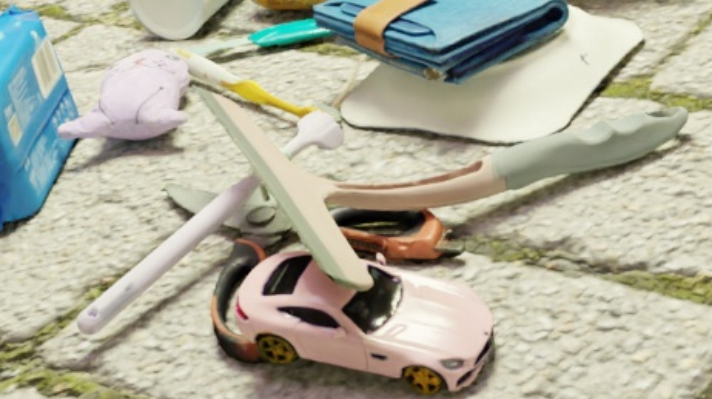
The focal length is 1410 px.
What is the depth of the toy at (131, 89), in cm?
93.6
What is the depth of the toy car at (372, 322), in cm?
64.3
